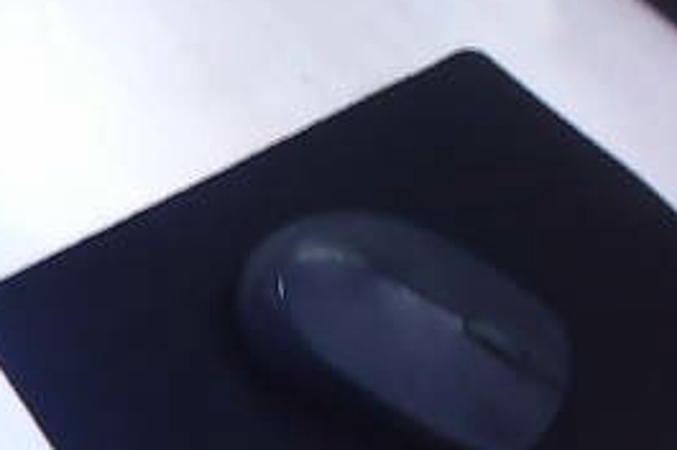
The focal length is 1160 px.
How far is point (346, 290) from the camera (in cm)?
33.1
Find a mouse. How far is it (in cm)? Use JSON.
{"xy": [404, 331], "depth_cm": 32.6}
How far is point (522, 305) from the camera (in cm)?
34.0
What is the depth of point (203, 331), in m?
0.36
